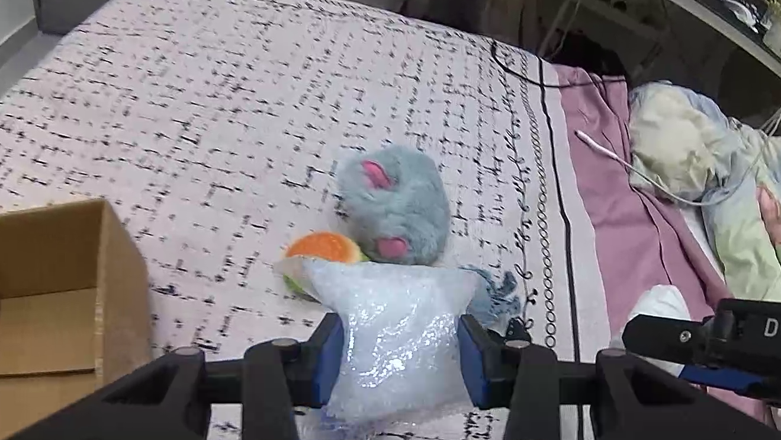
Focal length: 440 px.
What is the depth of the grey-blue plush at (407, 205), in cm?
32.2
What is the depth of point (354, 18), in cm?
58.5
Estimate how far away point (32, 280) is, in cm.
24.1
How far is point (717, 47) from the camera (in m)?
0.960
